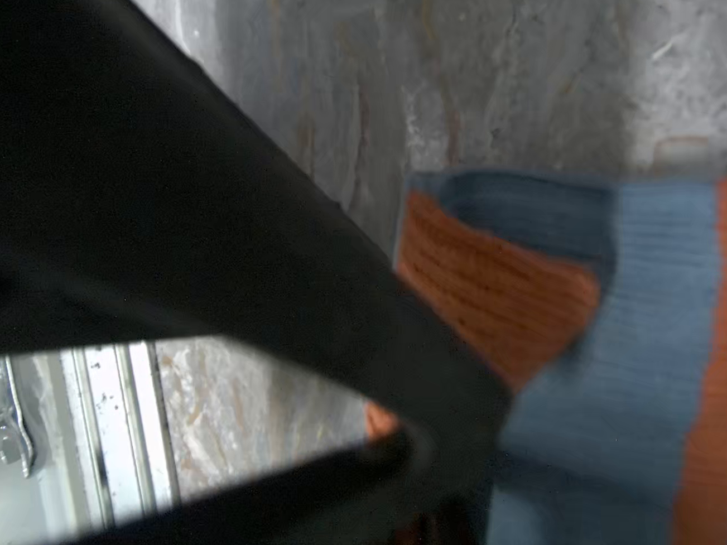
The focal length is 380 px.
**Question:** Looking at this photo, what's the depth of pixel x=556, y=43, in millimeters?
**Answer:** around 70 millimetres

**Question:** Between pixel x=276, y=20 and pixel x=629, y=129, how far is it, in millimeters?
**Answer:** around 92 millimetres

**Question:** I need to know which of pixel x=552, y=118 and pixel x=276, y=20 is farther from the camera.
**Answer:** pixel x=276, y=20

**Question:** What's the difference between how far pixel x=369, y=98 is and how far pixel x=629, y=129 is from the camera, in millimeters?
**Answer:** around 25 millimetres

**Question:** How distant is pixel x=369, y=98 from pixel x=556, y=43, in millimeters?
**Answer:** around 44 millimetres

